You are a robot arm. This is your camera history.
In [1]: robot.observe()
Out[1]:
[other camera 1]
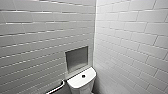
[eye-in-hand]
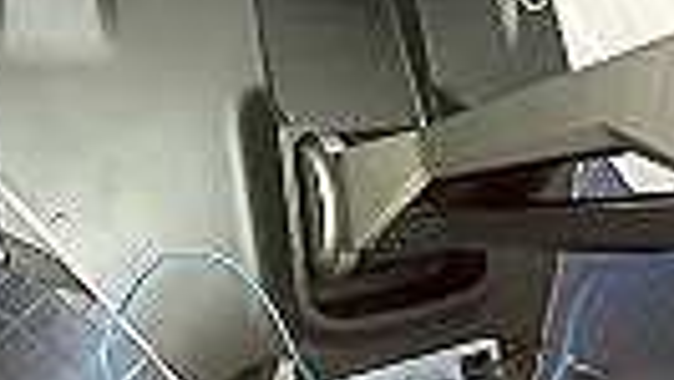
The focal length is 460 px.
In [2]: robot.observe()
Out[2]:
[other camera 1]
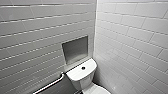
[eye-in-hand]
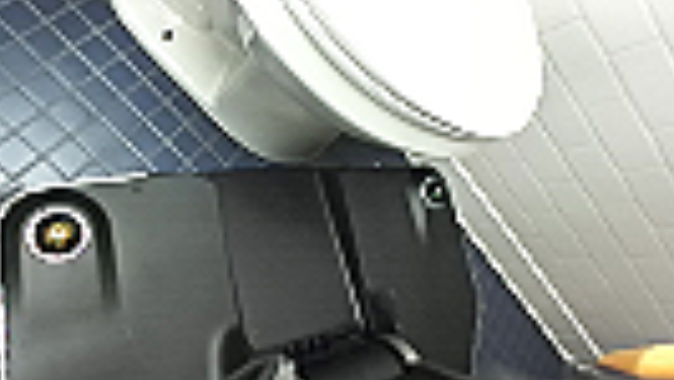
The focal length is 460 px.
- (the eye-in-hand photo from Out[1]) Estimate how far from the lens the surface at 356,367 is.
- 0.41 meters
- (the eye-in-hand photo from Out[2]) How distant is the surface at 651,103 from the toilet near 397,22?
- 0.49 meters
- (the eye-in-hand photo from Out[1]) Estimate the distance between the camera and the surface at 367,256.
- 0.36 meters
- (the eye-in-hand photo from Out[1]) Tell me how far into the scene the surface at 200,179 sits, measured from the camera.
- 0.39 meters
